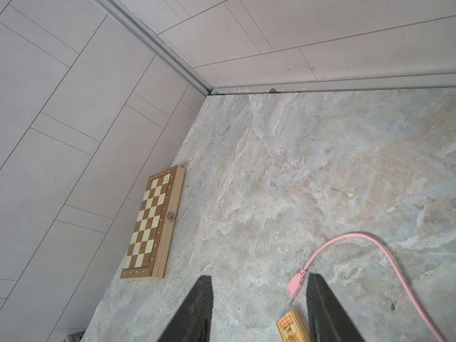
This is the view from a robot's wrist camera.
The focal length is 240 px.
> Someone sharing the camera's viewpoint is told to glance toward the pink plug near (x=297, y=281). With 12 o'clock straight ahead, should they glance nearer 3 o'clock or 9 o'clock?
3 o'clock
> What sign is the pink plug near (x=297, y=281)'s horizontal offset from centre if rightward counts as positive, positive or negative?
positive
